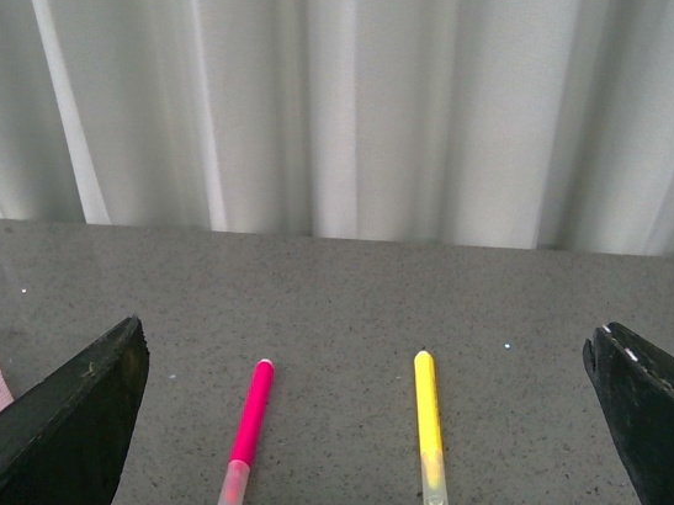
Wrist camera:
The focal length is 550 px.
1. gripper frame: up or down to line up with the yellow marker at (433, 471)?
Down
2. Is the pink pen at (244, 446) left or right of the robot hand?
Left
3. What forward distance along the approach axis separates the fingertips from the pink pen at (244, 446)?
Roughly 19.7 cm
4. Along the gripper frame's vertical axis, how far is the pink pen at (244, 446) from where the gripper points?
Down 28.3 cm
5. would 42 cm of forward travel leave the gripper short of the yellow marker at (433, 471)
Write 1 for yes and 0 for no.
0
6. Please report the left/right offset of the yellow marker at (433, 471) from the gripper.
Right 7.6 cm
